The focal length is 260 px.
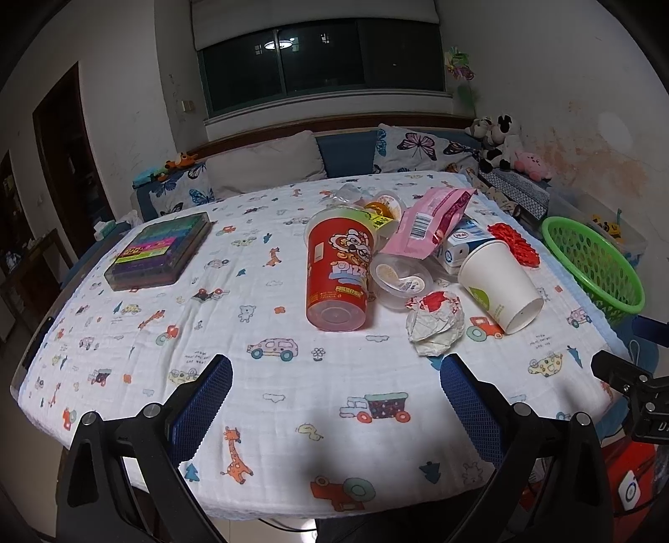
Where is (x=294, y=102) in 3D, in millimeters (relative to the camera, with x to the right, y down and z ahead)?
(-308, -1408, 1623)

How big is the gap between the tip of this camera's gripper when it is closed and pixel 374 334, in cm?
12.7

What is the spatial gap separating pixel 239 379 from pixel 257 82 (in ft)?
7.495

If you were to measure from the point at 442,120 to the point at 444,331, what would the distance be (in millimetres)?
1765

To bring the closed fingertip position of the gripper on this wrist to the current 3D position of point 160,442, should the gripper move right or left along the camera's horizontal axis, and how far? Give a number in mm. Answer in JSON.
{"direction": "left", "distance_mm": 49}

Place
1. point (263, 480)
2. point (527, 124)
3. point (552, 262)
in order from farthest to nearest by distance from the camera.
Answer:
point (527, 124) > point (552, 262) > point (263, 480)

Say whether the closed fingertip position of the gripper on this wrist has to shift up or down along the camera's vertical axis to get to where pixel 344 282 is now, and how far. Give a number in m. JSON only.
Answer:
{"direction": "up", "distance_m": 0.037}

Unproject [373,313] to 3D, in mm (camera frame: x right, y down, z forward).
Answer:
(42, 31, 273)

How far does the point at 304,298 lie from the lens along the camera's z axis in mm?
303

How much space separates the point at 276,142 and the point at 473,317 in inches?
49.73

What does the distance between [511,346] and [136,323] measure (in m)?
0.486

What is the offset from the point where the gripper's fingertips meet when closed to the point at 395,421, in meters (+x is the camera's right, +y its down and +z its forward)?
(0.049, 0.074, 0.049)

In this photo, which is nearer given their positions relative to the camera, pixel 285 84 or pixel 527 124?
pixel 527 124

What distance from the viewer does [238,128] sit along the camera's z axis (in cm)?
169.4

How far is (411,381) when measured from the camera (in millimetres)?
205

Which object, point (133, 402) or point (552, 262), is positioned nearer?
point (133, 402)

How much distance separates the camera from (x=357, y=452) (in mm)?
163

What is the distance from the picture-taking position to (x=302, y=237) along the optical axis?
0.421 m

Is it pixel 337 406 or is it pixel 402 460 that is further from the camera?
pixel 337 406

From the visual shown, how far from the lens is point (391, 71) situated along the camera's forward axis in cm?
155.2

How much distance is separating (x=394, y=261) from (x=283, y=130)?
1.518 m

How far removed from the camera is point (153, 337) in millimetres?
275

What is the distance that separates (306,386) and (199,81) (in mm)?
2434

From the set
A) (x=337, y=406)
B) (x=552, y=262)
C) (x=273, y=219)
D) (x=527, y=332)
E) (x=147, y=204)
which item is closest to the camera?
(x=337, y=406)

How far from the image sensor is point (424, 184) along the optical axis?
1.867 ft

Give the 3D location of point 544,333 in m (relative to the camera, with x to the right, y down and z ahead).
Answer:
(0.231, 0.054, 0.209)

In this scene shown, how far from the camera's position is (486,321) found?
0.787ft
